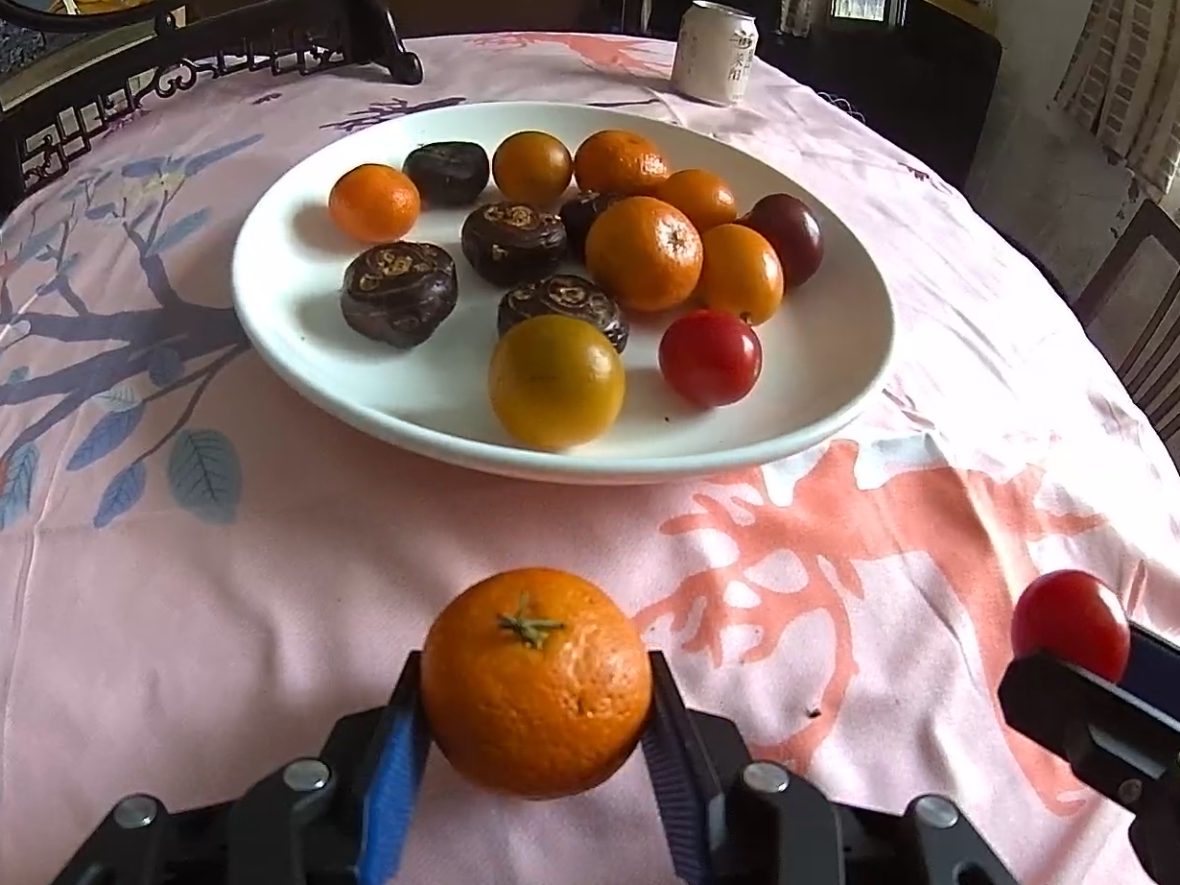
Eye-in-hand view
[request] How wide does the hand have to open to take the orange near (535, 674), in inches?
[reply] Approximately 1.6 in
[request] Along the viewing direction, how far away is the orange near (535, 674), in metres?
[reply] Approximately 0.093 m
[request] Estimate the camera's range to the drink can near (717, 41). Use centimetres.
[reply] Approximately 33.9 cm
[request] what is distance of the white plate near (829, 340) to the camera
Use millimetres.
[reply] Approximately 196 mm
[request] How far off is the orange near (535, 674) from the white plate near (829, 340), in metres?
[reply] Approximately 0.177 m
